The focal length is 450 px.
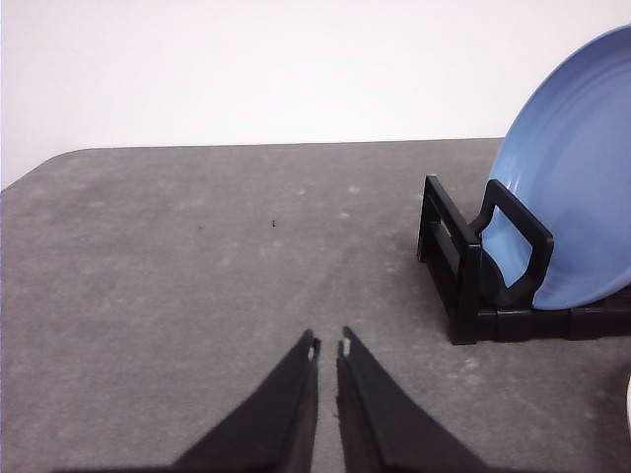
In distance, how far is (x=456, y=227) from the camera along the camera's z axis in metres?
0.299

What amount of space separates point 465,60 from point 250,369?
0.591 m

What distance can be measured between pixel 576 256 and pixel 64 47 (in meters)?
0.721

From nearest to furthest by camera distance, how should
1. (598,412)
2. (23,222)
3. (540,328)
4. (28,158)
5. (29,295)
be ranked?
(598,412), (540,328), (29,295), (23,222), (28,158)

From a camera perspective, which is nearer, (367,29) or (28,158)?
(367,29)

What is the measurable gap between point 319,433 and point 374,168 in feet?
1.413

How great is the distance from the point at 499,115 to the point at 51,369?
69.2cm

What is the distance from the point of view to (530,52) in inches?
26.99

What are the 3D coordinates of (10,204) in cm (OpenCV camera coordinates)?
(-38.0, -3.8, 53.8)

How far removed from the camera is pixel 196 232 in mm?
467

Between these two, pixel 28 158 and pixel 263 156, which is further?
pixel 28 158

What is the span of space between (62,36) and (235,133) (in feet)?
0.906

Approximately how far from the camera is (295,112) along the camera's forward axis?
71.5 centimetres

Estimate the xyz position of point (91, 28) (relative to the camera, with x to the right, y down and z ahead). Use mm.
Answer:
(-343, -301, 650)

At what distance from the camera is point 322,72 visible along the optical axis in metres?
0.689

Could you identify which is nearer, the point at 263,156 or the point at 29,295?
the point at 29,295

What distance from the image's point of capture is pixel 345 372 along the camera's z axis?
10.1cm

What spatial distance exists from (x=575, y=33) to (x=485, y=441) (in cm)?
66.2

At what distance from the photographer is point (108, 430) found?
25.5 centimetres

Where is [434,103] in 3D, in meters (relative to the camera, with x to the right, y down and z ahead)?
(0.169, -0.211, 0.717)

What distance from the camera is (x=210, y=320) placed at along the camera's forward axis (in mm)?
339

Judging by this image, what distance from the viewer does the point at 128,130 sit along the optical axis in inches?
28.28

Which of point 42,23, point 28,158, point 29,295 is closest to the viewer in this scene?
point 29,295
